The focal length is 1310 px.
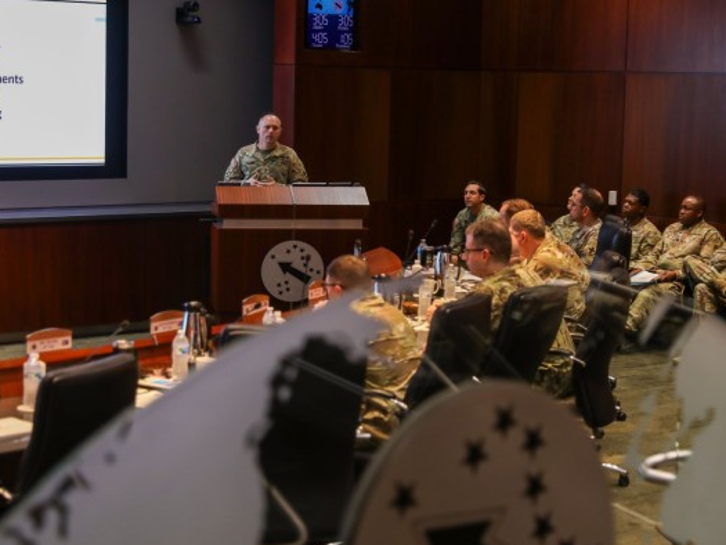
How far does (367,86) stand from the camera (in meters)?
10.3

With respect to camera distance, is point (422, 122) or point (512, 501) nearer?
point (512, 501)

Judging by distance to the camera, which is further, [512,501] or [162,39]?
[162,39]

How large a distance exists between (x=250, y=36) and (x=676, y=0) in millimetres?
3224

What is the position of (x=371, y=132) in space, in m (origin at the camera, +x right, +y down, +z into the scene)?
(0.07, -1.11, 10.38)

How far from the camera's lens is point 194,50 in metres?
9.80

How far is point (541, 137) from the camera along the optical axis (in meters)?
10.7

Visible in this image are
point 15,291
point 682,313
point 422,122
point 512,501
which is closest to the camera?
point 512,501

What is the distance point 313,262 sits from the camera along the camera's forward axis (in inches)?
307

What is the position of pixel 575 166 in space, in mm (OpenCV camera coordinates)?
(1695, -842, 10426)

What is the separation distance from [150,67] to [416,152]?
2381 mm

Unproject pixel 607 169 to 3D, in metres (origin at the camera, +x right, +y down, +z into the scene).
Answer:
(1.90, -0.80, 10.19)

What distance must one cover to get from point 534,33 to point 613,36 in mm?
799

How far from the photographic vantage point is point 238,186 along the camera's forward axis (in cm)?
775

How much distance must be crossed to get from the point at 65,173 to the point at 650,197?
4.29m

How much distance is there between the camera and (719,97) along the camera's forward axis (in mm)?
9428

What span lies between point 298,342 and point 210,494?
0.10m

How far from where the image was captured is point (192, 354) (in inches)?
181

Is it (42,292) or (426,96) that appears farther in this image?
(426,96)

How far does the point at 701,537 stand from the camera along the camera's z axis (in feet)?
3.39

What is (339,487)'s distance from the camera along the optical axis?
0.78 metres

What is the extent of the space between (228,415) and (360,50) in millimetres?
9658

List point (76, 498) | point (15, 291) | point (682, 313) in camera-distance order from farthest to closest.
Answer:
1. point (15, 291)
2. point (682, 313)
3. point (76, 498)
